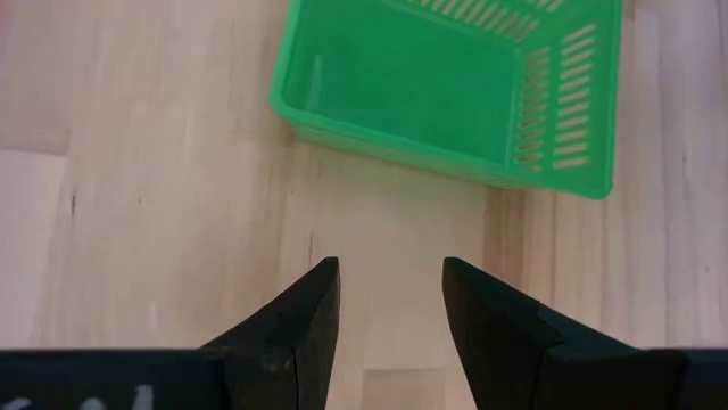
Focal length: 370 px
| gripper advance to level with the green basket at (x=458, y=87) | 5.0 in |
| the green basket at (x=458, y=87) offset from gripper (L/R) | right: 1.8 in |
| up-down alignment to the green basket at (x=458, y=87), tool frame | up: 1.8 in |
